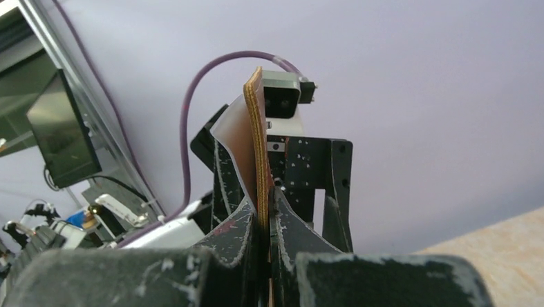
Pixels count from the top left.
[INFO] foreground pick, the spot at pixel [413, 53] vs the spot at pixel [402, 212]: The spot at pixel [413, 53]
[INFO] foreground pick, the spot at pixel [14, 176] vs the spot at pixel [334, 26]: The spot at pixel [334, 26]
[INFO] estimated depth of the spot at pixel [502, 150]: 66 centimetres
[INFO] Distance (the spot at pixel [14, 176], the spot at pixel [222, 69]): 342 centimetres
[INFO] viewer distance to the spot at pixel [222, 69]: 65 centimetres
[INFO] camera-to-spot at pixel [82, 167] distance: 60 centimetres
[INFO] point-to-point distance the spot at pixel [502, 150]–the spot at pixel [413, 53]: 31 centimetres
